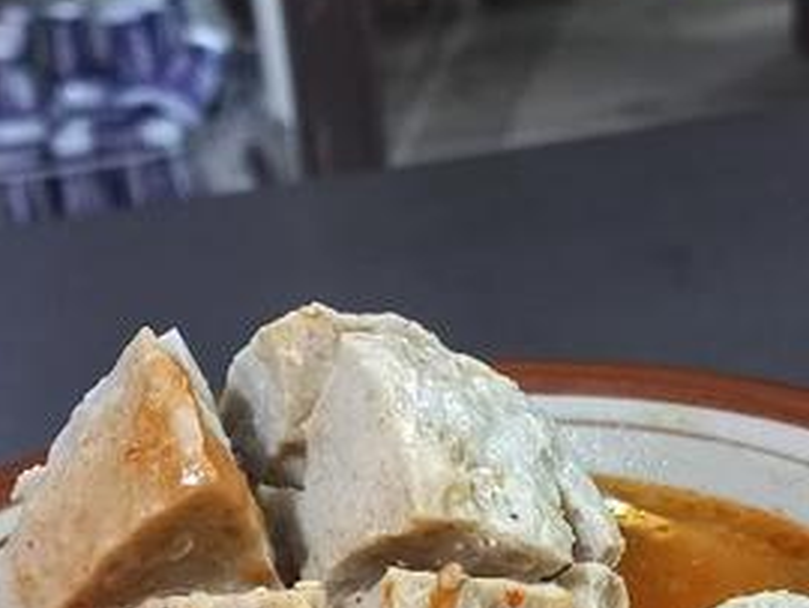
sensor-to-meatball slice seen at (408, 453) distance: 341 mm
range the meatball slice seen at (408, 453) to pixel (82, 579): 44 mm
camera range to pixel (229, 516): 340 mm
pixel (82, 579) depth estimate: 336 mm
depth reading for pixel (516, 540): 348 mm
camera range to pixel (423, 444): 343 mm
